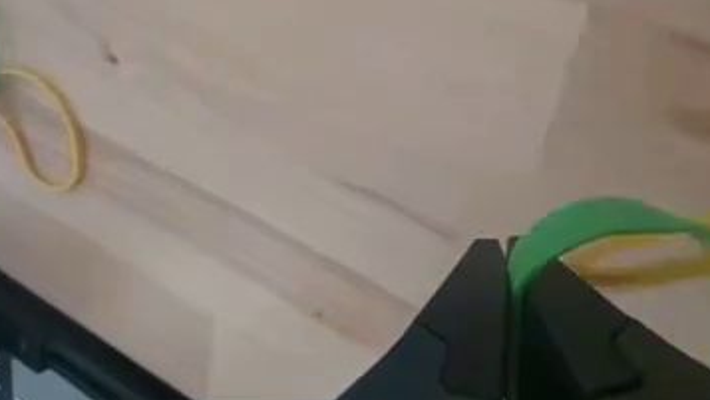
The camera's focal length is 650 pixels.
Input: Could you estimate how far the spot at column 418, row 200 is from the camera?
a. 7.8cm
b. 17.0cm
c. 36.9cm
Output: b. 17.0cm
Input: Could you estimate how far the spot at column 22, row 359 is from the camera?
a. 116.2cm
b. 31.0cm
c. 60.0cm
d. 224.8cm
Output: b. 31.0cm
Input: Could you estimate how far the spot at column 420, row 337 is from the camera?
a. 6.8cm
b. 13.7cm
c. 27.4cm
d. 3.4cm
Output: a. 6.8cm
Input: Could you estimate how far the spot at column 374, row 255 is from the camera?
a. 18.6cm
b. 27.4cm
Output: a. 18.6cm
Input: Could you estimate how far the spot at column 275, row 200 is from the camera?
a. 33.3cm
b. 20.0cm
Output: b. 20.0cm
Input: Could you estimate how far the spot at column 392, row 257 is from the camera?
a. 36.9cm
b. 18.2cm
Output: b. 18.2cm
